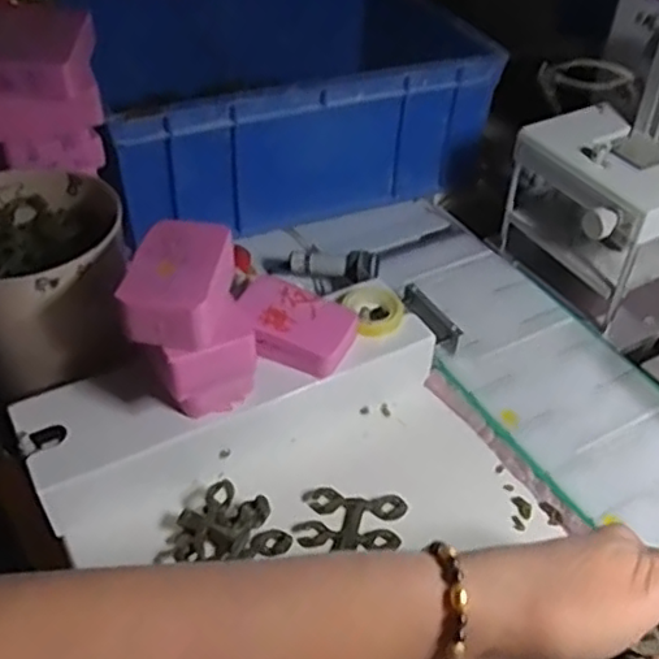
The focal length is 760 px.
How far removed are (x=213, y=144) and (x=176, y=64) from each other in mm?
234

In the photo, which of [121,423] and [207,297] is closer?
[207,297]

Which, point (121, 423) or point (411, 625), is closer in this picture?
point (411, 625)

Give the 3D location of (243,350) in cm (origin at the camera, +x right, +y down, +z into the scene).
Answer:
(-4.6, 1.1, 40.8)

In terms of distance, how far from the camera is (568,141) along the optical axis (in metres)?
0.543

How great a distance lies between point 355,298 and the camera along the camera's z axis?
0.506 metres

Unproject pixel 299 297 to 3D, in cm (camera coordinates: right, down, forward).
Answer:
(-1.9, -2.0, 48.0)

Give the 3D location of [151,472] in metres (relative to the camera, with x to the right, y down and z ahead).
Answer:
(-0.102, 0.082, 0.433)

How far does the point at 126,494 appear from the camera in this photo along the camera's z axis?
42.9cm

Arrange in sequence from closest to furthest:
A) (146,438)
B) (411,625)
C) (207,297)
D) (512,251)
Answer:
(411,625) < (207,297) < (146,438) < (512,251)

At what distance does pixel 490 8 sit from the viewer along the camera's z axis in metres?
1.009

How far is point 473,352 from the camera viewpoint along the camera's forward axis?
529 mm

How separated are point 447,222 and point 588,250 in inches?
5.58

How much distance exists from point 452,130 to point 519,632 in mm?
488

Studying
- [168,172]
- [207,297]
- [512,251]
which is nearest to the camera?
[207,297]

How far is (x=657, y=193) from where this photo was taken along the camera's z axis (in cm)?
50.2

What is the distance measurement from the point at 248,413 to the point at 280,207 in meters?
0.234

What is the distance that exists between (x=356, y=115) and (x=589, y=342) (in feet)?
0.821

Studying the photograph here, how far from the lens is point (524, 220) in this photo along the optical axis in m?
0.595

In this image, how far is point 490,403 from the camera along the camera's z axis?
49.7cm

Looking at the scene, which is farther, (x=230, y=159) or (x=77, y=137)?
(x=230, y=159)

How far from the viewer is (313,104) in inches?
22.63

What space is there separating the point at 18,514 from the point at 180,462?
0.130 metres
